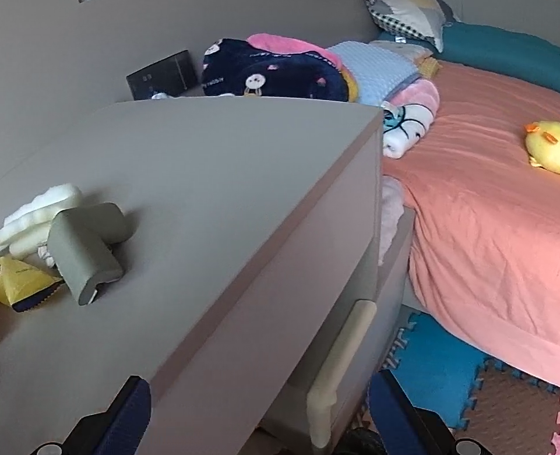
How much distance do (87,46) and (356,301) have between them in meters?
0.645

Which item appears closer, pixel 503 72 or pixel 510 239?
pixel 510 239

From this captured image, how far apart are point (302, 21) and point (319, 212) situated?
41.20 inches

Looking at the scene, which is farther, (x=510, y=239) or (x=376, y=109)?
(x=510, y=239)

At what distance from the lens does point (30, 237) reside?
0.245 meters

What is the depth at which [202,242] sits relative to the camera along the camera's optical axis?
22.7cm

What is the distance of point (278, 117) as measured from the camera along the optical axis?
374 mm

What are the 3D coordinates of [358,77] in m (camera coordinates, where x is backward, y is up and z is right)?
(-0.824, 0.379, 0.194)

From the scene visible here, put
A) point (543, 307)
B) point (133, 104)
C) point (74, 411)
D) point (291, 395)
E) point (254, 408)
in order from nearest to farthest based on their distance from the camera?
point (74, 411), point (254, 408), point (291, 395), point (133, 104), point (543, 307)

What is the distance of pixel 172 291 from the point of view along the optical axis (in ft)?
0.647

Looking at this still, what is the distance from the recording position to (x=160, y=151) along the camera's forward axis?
1.162 ft

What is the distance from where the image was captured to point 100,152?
401mm

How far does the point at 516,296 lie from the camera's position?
0.664m

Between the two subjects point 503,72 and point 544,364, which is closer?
point 544,364

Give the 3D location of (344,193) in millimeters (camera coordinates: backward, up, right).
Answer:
(-319, 32, 58)

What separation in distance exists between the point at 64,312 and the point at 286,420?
0.501 m

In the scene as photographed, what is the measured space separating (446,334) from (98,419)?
3.435 ft

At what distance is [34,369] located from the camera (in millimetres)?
162

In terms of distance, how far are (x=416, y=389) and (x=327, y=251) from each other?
72.3 cm

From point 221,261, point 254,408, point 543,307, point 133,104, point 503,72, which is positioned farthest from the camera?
point 503,72

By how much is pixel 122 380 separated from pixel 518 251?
742 mm

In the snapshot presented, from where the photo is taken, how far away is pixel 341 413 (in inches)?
23.82

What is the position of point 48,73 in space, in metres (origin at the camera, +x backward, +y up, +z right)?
(-0.471, 0.278, -0.376)
